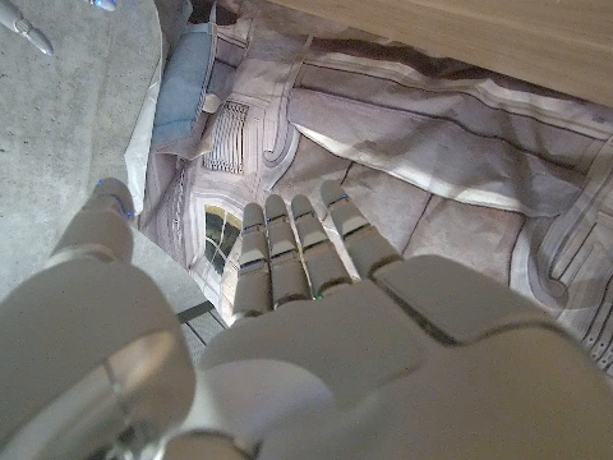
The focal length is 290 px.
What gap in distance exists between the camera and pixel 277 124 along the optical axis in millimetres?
704

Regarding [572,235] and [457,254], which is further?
[457,254]

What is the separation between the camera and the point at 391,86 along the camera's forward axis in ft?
1.959

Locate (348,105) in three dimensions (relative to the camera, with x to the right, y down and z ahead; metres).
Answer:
(0.082, -0.242, 0.630)

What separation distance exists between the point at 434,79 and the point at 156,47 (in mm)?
805

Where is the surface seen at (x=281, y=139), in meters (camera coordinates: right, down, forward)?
(-0.068, -0.209, 0.726)

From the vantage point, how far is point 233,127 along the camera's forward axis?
2.445ft

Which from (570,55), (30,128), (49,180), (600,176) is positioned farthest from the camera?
(49,180)

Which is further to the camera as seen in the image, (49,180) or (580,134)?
(49,180)

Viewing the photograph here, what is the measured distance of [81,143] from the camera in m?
0.805

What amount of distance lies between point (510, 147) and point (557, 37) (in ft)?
0.660

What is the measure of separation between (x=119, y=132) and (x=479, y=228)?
103.4 centimetres

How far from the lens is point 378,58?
61.0 cm

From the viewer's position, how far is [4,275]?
31.68 inches

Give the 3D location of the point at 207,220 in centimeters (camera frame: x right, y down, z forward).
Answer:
(-33.0, -2.9, 90.8)

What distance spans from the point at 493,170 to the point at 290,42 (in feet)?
1.638

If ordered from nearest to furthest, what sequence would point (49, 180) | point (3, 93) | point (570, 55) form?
point (570, 55) < point (3, 93) < point (49, 180)

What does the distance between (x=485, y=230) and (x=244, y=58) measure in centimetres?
65.7

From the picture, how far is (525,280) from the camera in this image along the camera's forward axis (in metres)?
0.528

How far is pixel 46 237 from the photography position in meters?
0.856

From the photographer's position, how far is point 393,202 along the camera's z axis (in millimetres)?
610

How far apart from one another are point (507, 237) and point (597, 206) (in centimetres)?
11.4

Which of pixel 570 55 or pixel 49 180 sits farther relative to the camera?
pixel 49 180
